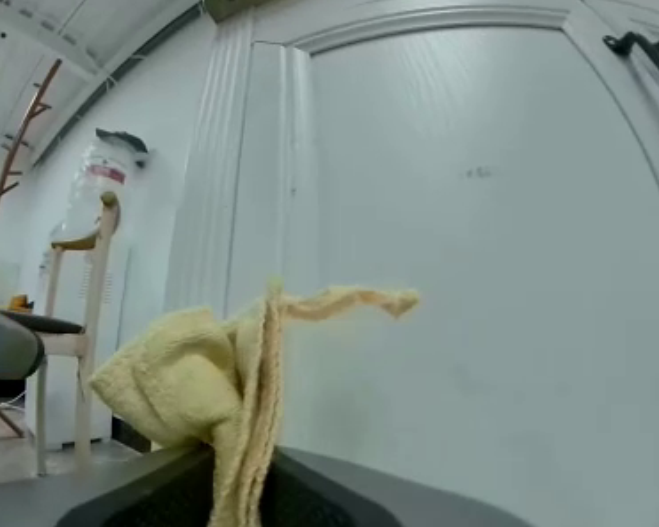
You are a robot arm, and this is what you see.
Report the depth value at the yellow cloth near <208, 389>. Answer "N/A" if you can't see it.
3 inches
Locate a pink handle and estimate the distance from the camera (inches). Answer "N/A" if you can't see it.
N/A
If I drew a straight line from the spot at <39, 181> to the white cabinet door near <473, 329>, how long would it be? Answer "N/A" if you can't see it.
163 inches
